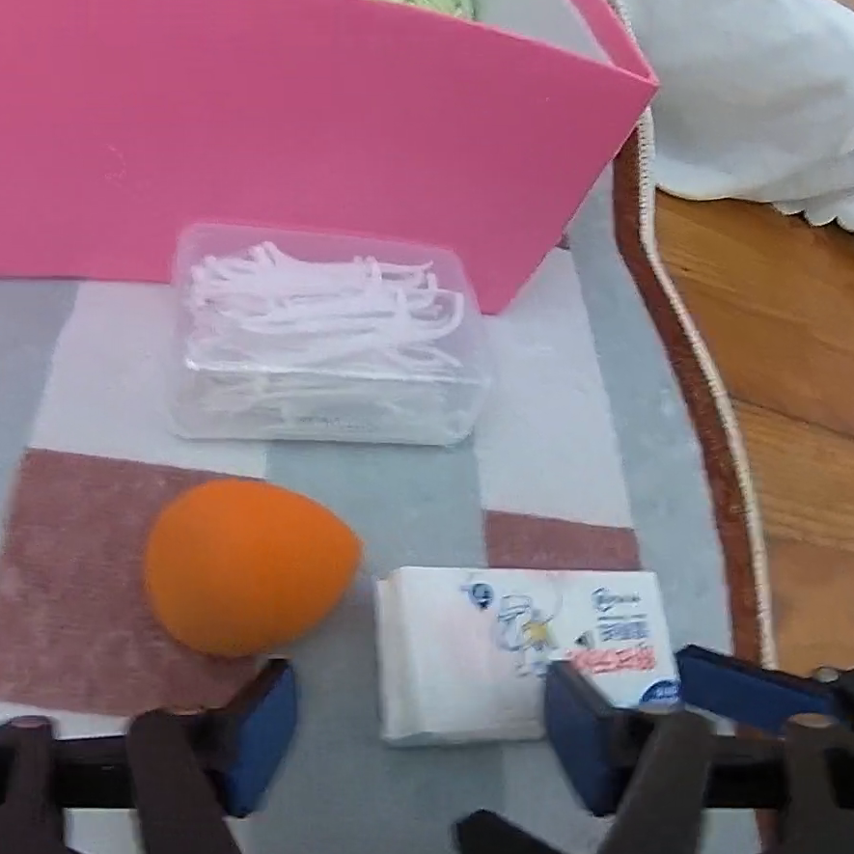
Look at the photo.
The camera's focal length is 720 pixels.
1. In a top-bottom mirrored copy of this photo, which side shows the orange egg-shaped sponge, right or left?
Left
2. Which image direction, left or right, takes a centred tool toward the orange egg-shaped sponge?
Left
